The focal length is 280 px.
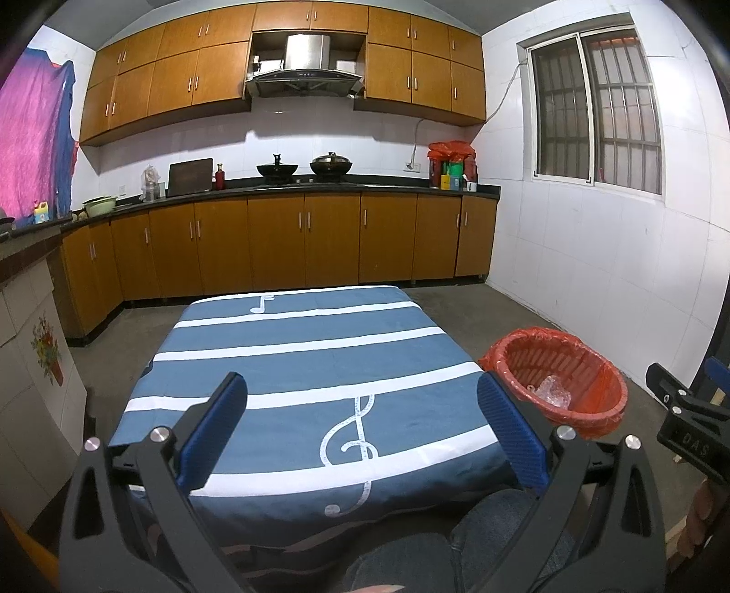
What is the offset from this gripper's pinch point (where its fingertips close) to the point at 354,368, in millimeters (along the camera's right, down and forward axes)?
(-14, 71, 285)

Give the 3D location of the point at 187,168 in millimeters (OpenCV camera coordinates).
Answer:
(-1450, -1074, 1792)

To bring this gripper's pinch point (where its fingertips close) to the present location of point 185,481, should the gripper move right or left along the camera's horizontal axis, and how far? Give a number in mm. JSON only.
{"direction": "left", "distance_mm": 53}

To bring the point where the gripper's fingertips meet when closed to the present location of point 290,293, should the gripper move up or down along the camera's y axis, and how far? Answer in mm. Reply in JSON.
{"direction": "up", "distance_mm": 46}

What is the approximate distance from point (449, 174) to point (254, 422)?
243.3cm

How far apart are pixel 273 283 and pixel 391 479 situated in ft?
5.80

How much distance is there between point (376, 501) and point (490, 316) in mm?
1713

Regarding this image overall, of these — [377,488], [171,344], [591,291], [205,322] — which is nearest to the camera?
[377,488]

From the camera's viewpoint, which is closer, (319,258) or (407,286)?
(319,258)

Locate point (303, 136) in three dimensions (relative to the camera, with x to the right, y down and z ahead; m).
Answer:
(-0.500, -1.340, 2.000)

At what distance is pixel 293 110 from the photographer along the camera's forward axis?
189.1cm

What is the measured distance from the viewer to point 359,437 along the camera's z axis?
289 millimetres

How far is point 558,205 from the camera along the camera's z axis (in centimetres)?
144.5

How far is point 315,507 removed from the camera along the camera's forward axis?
20.9 centimetres

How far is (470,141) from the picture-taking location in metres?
2.23

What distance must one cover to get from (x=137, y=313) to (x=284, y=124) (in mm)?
1885

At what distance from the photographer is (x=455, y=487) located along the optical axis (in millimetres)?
244

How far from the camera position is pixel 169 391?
1.049 ft

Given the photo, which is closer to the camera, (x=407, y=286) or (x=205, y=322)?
(x=205, y=322)

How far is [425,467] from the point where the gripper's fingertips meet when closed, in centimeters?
19.6

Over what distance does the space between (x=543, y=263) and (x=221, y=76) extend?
2682 millimetres

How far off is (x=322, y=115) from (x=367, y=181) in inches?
28.21

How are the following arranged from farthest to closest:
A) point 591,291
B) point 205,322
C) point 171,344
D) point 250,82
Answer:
point 250,82 > point 591,291 > point 205,322 > point 171,344

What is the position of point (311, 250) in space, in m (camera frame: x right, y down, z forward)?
(-0.352, -0.321, 1.844)

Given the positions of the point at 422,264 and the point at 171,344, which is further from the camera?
the point at 422,264

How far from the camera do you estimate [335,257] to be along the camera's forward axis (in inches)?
74.94

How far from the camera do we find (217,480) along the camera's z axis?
0.689ft
